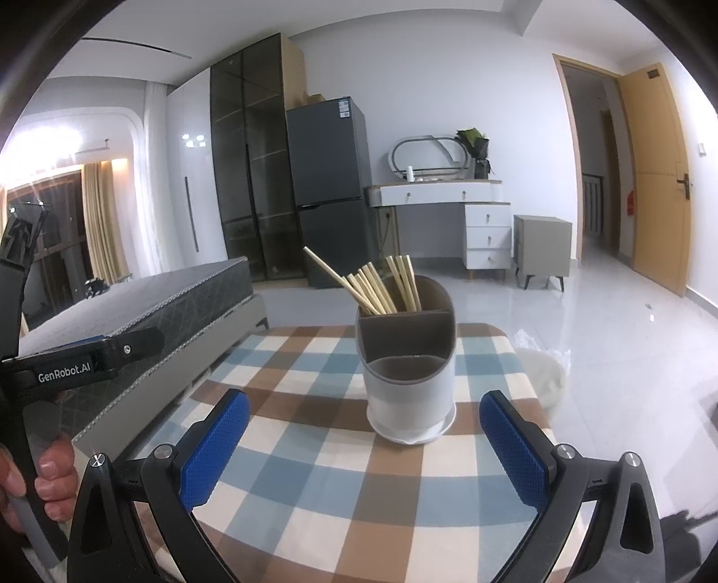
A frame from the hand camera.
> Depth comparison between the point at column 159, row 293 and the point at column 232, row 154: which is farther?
point at column 232, row 154
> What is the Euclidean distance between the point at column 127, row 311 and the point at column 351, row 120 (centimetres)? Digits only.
170
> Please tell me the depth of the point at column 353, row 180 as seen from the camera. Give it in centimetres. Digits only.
171
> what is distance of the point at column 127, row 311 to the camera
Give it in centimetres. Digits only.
74
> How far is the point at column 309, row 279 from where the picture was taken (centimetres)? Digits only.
208
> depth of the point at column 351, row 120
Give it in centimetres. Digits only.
154
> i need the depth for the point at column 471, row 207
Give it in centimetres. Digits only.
168
